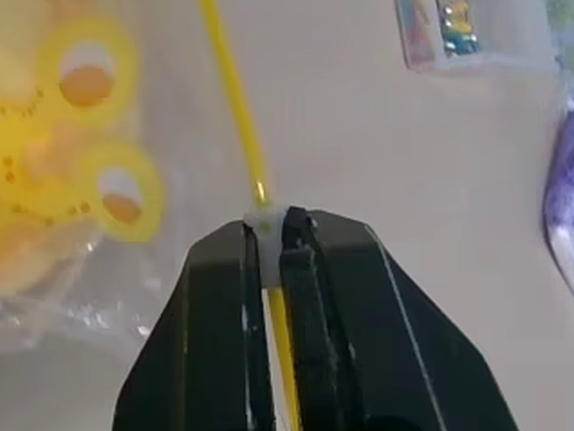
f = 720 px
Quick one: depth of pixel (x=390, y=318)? 72 millimeters.
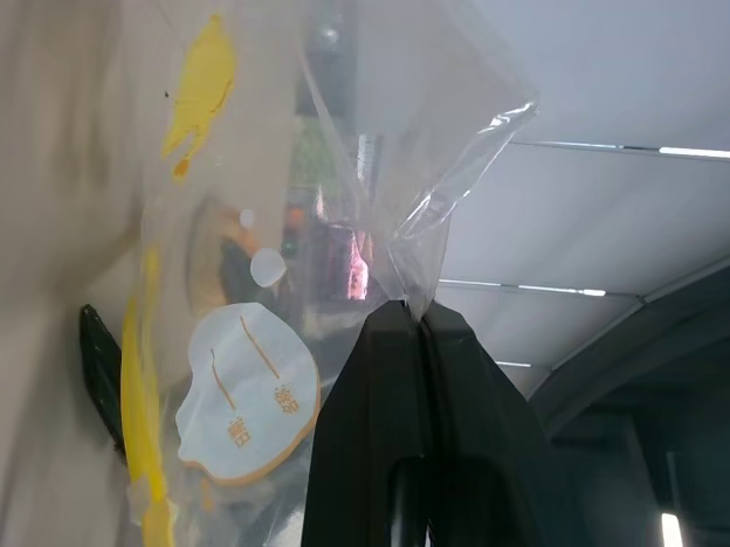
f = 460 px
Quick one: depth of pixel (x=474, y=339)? 72 millimeters.
